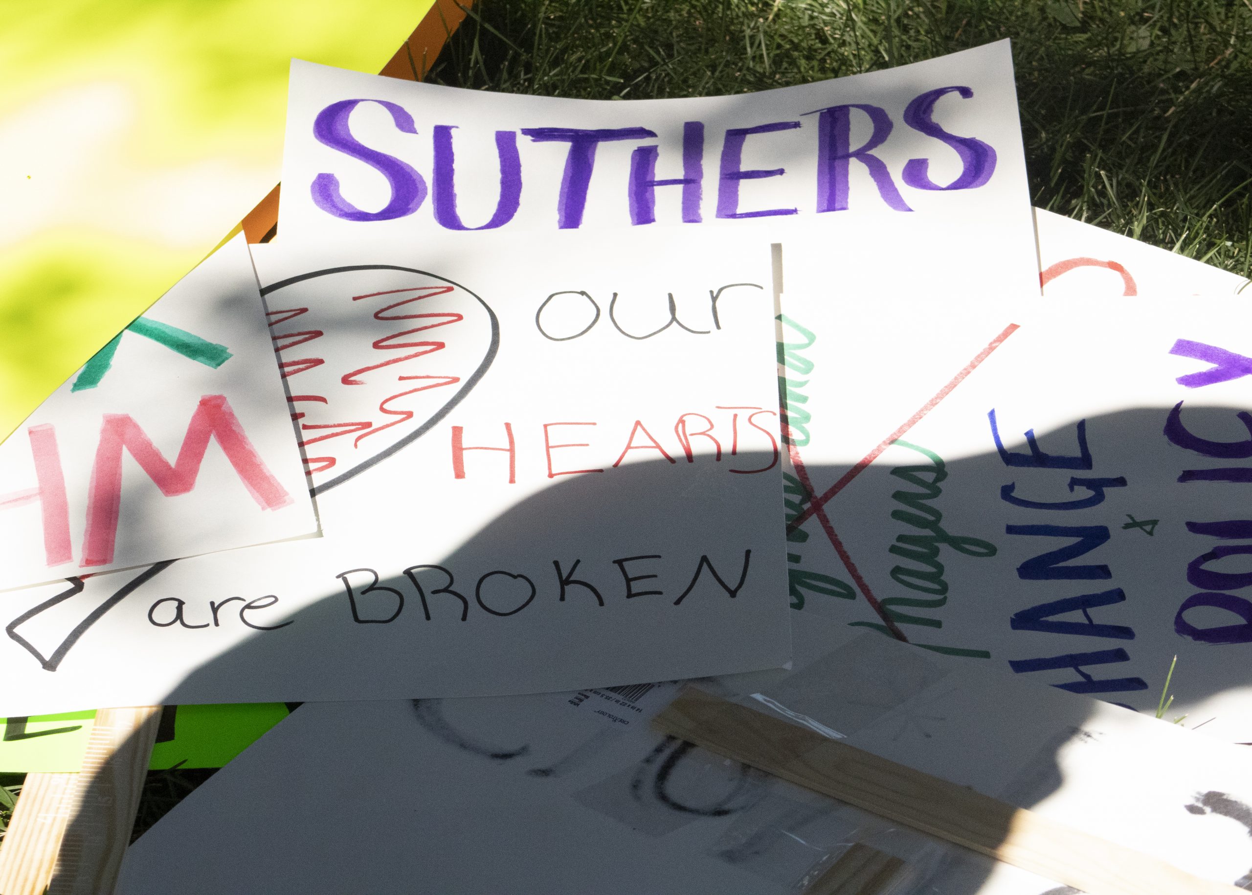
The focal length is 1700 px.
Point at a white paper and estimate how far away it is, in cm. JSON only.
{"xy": [685, 147], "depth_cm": 162.3}
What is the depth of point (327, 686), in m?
1.271
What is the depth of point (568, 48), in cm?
202.0
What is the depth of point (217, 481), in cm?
137.8
